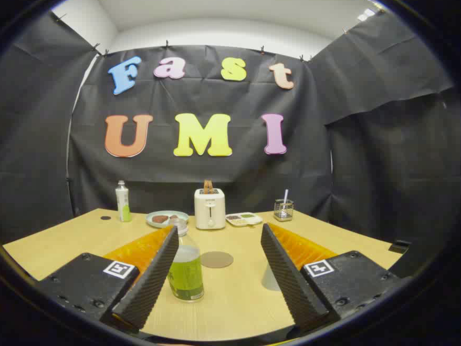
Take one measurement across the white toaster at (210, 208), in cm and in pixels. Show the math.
Actual span ≈ 11.6 cm
Edge pixels: (195, 209), (225, 208)
Span in the image = sqrt((225 - 195)^2 + (209 - 208)^2) = 30 px
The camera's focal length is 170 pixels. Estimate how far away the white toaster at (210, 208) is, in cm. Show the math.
Depth = focal length * actual span / span in the image = 170 * 11.6 / 30 = 65.7 cm
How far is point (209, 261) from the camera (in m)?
0.36
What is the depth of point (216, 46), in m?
1.02
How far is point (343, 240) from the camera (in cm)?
38.5
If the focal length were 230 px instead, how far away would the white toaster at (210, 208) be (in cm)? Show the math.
Depth = focal length * actual span / span in the image = 230 * 11.6 / 30 = 88.9 cm
